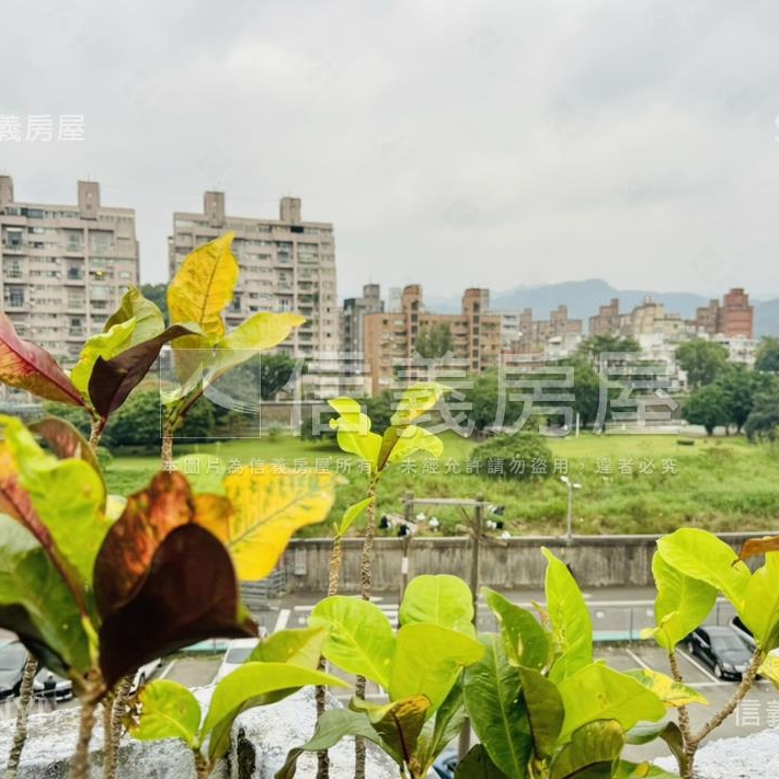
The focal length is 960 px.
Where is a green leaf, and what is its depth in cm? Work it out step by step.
Position in the image: (60, 496)
Endpoints: (6, 415), (91, 581)
Size in pixels = sqrt((91 - 6)**2 + (581 - 415)**2) = 186 px
Actual size ~ 16.4 cm
Depth = focal length * actual size / size in pixels = 960 * 16.4 / 186 = 84.6 cm
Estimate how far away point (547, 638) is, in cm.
90.6
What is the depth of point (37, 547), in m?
0.846
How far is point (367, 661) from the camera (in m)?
0.904
